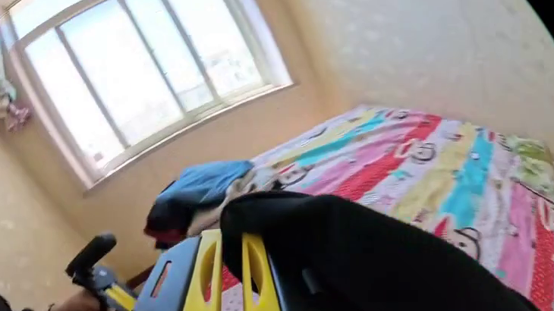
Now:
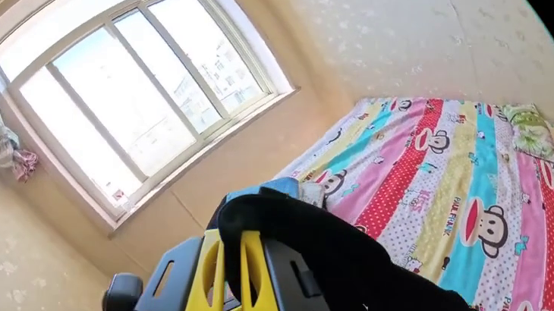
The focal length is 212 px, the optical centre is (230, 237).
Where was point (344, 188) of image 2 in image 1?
[305, 181]
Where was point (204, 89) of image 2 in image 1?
[202, 68]
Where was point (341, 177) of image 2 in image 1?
[307, 170]
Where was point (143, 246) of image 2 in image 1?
[113, 211]
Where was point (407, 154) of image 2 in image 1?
[382, 159]
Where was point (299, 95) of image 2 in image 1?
[296, 89]
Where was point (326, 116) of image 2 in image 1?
[323, 116]
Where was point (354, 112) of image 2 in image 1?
[347, 114]
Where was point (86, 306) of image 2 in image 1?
[48, 253]
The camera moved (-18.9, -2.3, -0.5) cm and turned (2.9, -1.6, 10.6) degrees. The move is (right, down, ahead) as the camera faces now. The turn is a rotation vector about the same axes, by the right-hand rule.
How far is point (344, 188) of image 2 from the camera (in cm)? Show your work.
In image 1: (305, 181)
Lens distortion: too large to triangulate
Depth by eye ≈ 72.0 cm
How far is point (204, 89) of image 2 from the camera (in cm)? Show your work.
In image 1: (202, 68)
Lens distortion: too large to triangulate
Depth by eye ≈ 128.4 cm
